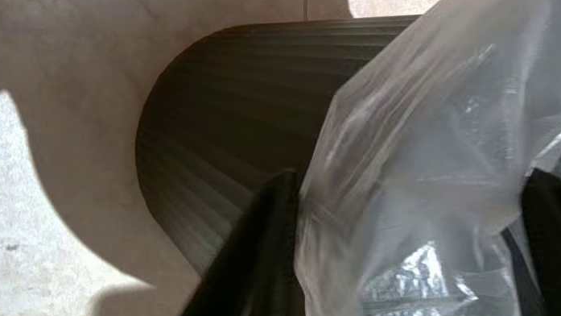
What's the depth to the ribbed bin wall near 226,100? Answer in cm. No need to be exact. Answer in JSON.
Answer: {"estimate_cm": 29}
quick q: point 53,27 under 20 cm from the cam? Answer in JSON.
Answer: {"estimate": false}
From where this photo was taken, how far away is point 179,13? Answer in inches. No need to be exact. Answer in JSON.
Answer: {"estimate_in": 16}
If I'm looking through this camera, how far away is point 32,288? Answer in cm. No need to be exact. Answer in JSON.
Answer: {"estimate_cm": 39}
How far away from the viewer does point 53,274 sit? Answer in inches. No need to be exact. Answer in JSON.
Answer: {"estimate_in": 15}
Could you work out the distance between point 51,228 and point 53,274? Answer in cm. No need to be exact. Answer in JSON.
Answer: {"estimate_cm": 3}
